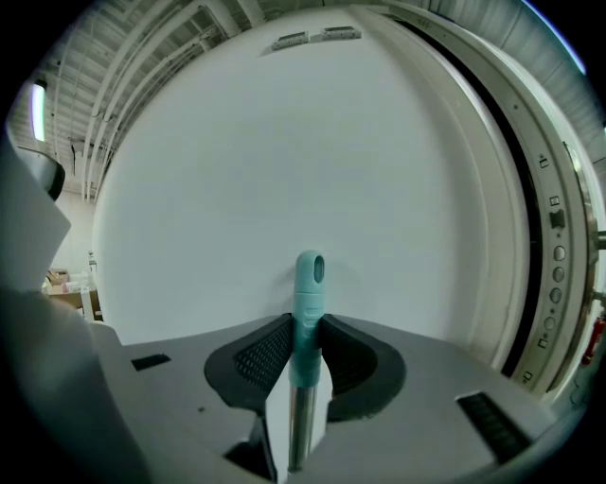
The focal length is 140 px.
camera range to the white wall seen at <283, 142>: 13.5 centimetres
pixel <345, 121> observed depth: 12.2 centimetres
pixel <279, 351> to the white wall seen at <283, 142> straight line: 18.9 centimetres
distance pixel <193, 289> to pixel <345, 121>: 27.0 centimetres
